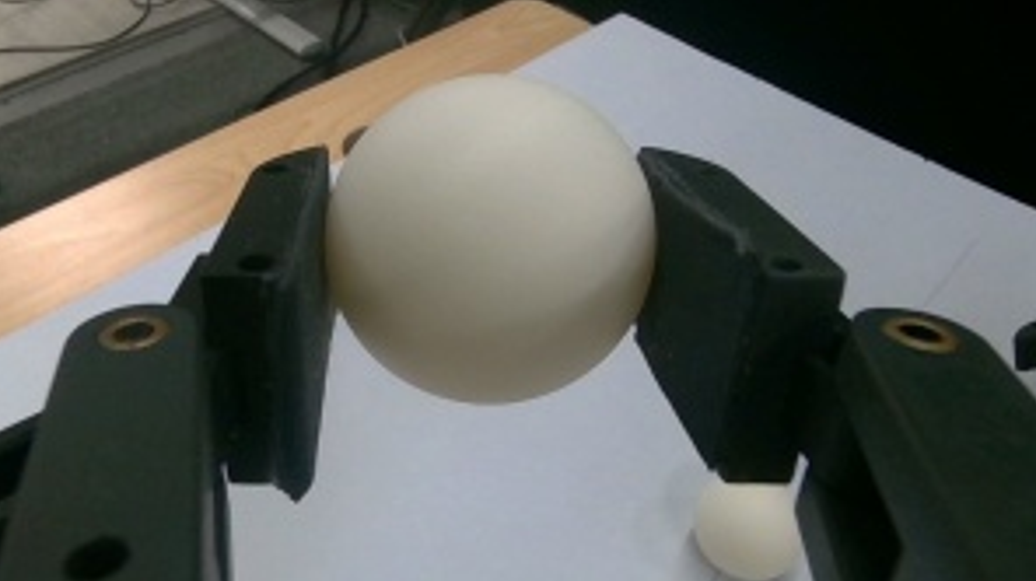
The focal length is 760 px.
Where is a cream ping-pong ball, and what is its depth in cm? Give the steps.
Position in the image: (488, 215)
Edge pixels: (490, 75), (490, 400)
Size in the image = 400 - 75 = 325 px
True size ≈ 4.5 cm
Depth = focal length · true size / size in the image = 760 · 4.5 / 325 = 10.5 cm
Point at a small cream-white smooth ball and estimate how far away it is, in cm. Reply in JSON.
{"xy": [747, 530], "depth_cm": 27.8}
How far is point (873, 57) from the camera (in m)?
1.081
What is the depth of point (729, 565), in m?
0.286
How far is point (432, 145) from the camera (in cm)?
10.0
